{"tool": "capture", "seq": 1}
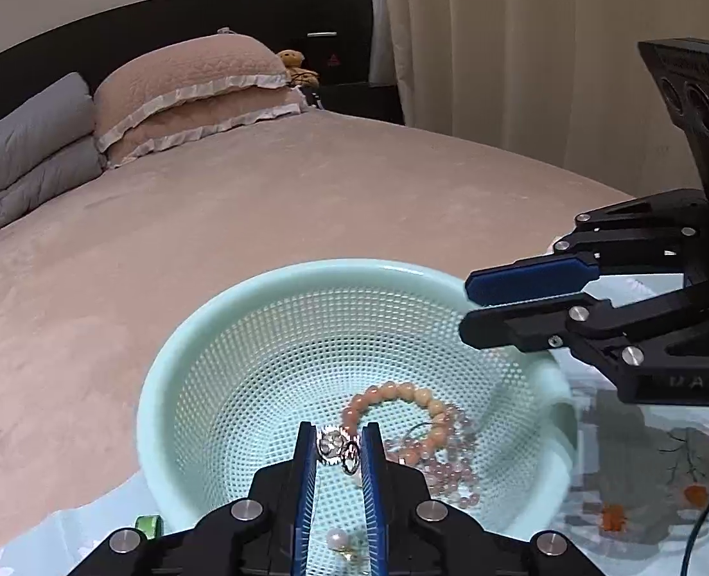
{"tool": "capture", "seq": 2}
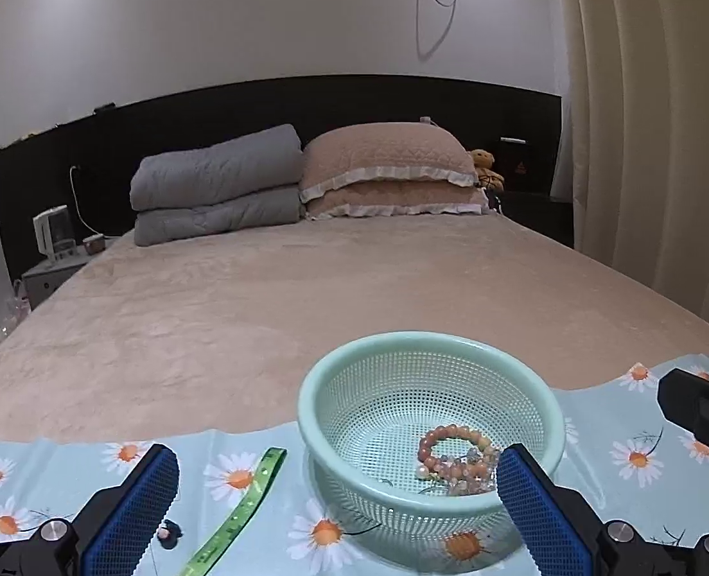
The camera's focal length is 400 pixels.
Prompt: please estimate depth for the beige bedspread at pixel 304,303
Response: 0.657 m

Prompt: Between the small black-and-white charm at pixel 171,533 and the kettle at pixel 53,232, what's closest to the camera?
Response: The small black-and-white charm

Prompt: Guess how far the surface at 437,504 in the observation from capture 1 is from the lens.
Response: 0.077 m

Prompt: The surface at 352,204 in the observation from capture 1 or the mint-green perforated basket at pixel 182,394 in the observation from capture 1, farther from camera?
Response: The surface at 352,204 in the observation from capture 1

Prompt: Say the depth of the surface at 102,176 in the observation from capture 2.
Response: 1.529 m

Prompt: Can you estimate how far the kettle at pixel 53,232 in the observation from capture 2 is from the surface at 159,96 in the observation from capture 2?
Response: 0.766 m

